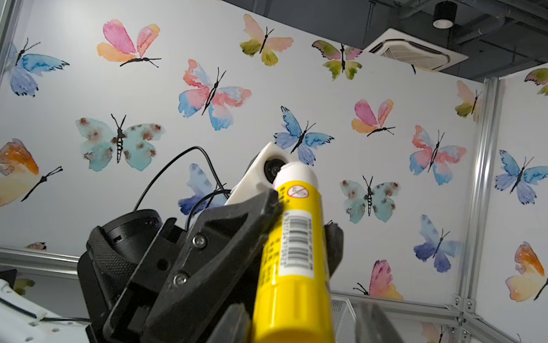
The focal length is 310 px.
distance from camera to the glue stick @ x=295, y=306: 4 in.
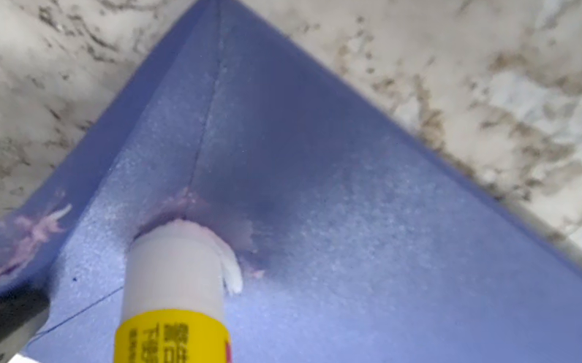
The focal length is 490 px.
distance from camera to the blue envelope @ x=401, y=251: 5 in.
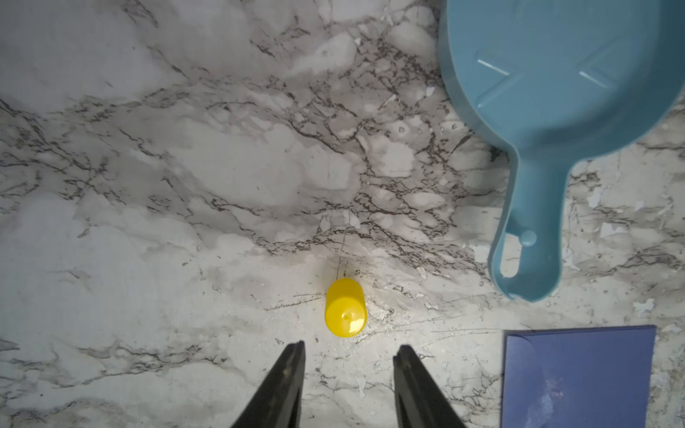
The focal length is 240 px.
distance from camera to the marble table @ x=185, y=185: 6 in.
